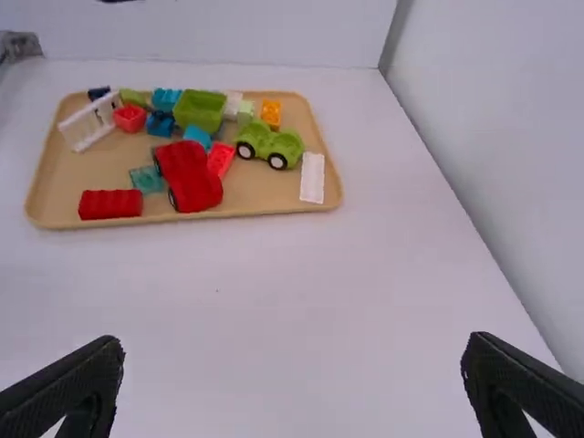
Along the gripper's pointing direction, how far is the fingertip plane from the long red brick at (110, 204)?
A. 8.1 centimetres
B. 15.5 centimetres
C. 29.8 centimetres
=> C
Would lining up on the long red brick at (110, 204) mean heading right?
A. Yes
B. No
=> B
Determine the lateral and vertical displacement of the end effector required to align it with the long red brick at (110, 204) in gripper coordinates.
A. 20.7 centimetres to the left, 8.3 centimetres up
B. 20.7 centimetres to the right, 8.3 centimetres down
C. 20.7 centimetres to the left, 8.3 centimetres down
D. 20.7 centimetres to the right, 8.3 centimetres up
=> C
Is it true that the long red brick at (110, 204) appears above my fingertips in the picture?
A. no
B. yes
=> B
